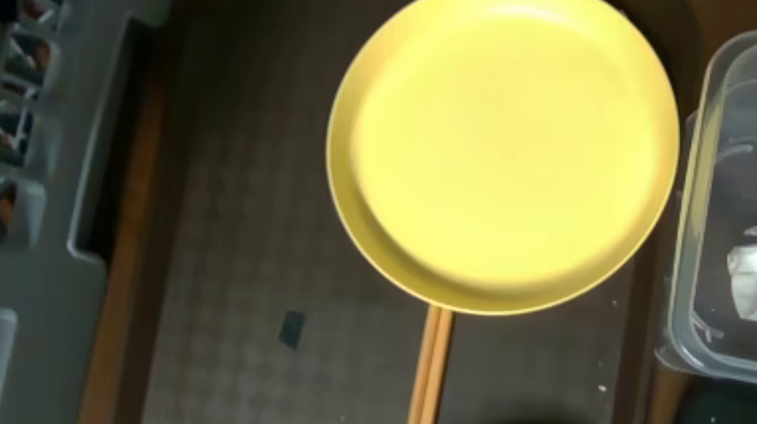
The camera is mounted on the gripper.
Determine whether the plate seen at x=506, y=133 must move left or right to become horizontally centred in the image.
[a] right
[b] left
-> b
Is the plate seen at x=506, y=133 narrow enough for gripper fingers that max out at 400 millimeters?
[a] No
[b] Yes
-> b
